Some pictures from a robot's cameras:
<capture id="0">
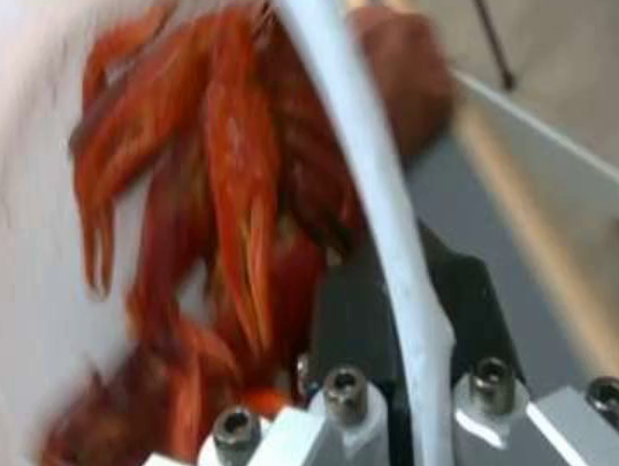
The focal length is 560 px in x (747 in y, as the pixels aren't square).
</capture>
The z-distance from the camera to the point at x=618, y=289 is ninety-nine centimetres.
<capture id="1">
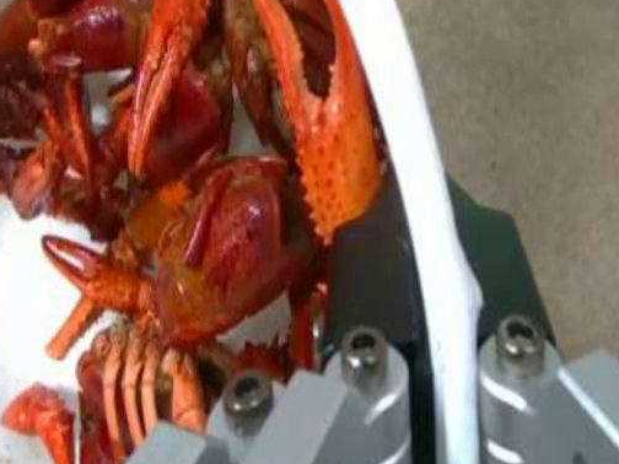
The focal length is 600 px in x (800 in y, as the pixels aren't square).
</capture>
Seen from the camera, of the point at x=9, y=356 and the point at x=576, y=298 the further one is the point at x=576, y=298.
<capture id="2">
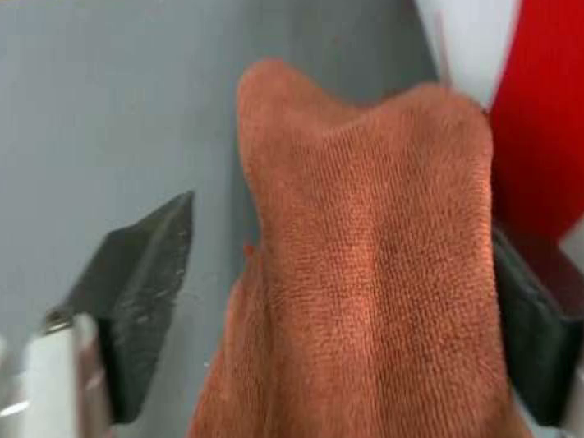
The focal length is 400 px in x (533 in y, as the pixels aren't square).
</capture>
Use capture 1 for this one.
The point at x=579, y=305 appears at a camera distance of sixty-seven centimetres.
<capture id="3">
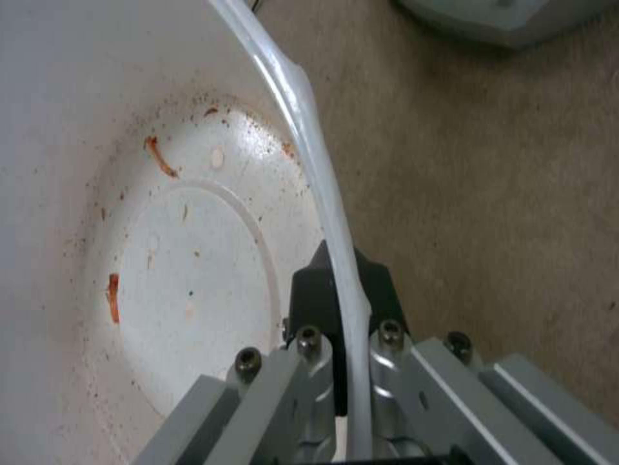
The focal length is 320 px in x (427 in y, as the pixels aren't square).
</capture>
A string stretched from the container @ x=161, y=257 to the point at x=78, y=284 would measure six centimetres.
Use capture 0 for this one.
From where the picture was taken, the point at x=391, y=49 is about forty-four centimetres away.
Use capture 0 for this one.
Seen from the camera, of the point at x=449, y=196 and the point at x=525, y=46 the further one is the point at x=525, y=46.
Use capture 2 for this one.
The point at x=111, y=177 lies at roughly twenty-four centimetres from the camera.
